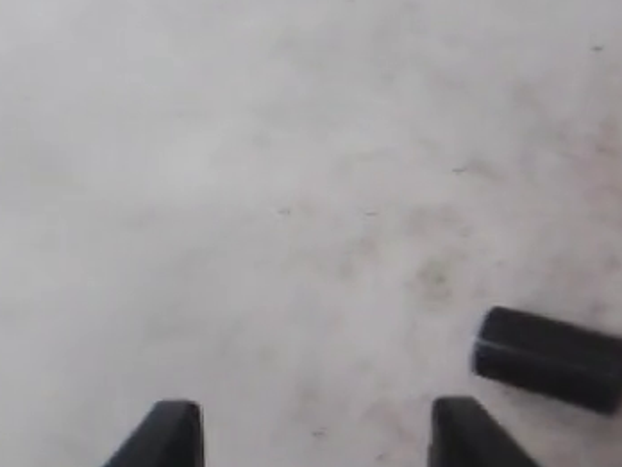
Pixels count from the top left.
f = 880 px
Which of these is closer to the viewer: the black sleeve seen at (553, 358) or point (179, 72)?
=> black sleeve seen at (553, 358)
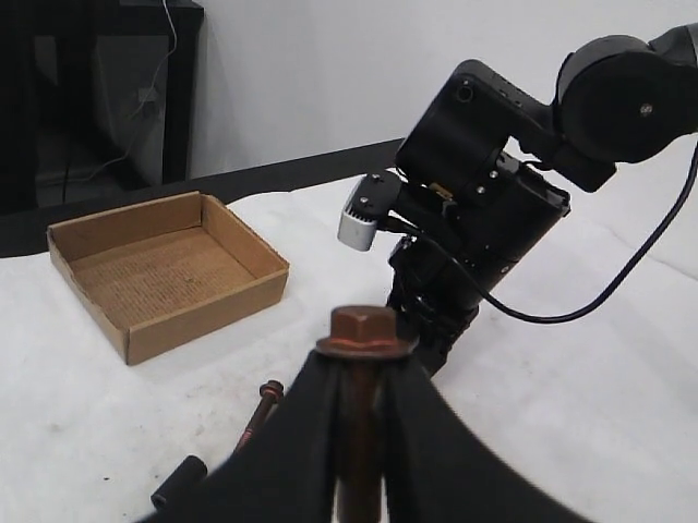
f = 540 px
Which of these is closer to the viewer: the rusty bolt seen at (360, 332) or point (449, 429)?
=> point (449, 429)
